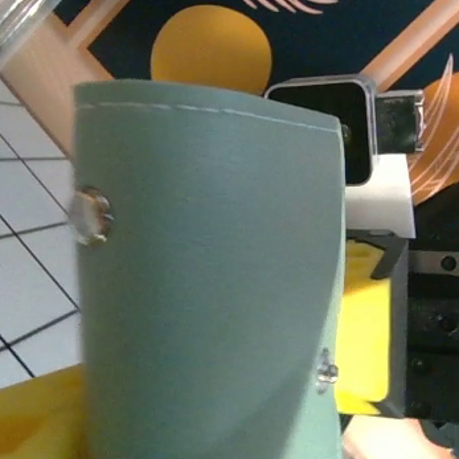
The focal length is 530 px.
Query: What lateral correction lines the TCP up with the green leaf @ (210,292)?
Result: Maybe 1.2 centimetres left.
